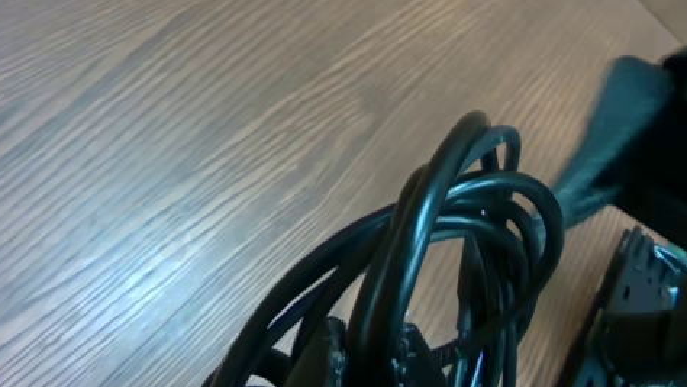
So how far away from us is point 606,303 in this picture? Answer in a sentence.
Point 606,303 sits about 45.2 centimetres away.
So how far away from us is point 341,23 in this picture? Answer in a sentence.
Point 341,23 sits about 48.9 centimetres away.
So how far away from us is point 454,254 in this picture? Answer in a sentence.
Point 454,254 sits about 44.2 centimetres away.
